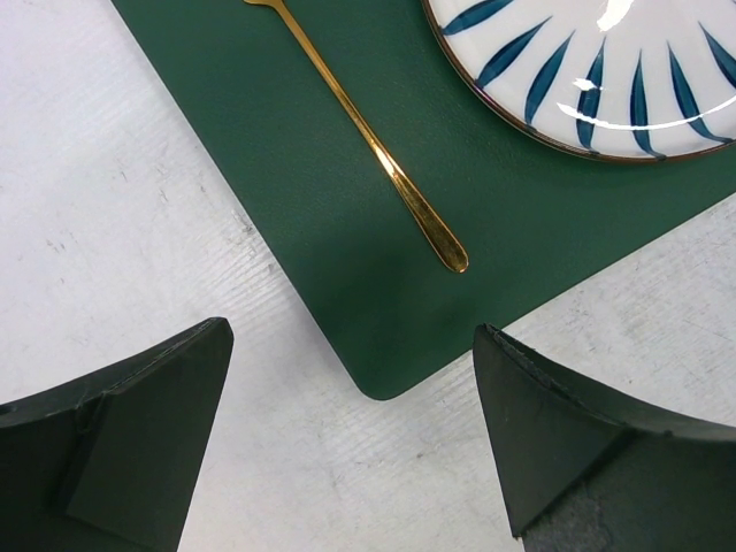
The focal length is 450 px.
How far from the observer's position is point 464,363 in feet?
0.749

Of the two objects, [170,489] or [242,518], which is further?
[242,518]

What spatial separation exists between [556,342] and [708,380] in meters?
0.081

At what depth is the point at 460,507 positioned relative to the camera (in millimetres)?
238

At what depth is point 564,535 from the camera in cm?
8.1

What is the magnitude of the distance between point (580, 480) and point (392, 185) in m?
0.163

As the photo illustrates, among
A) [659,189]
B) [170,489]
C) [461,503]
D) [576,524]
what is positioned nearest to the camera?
[576,524]

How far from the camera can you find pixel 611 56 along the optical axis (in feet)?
0.660

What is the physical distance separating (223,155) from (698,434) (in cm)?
20.7

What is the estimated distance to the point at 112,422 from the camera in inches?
3.26

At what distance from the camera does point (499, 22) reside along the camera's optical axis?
0.656 feet

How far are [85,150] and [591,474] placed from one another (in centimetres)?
24.7

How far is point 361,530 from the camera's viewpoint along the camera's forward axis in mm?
240

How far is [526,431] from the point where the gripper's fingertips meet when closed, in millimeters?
66

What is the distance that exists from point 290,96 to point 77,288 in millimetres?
144

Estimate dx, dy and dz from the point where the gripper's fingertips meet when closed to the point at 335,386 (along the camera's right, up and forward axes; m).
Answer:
(-0.011, -0.037, 0.082)

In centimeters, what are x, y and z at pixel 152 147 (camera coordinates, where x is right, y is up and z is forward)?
(-10.4, 6.5, 21.8)

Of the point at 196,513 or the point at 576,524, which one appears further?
the point at 196,513

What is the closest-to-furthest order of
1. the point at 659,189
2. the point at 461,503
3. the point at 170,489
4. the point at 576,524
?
the point at 576,524, the point at 170,489, the point at 659,189, the point at 461,503

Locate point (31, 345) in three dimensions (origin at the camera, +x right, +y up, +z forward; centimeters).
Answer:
(-17.3, -3.3, 23.2)

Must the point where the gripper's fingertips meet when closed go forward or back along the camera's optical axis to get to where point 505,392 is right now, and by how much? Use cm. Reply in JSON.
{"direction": "back", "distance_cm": 3.4}

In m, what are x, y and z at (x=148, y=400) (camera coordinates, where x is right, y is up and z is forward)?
(-0.046, -0.026, 0.096)

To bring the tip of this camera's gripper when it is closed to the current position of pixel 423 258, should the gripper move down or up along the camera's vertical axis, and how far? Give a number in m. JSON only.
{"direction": "up", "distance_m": 0.028}

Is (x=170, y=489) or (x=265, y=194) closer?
(x=170, y=489)

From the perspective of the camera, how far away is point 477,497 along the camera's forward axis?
23.7cm

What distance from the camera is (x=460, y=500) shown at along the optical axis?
23.7cm

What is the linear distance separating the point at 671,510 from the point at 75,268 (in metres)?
0.254
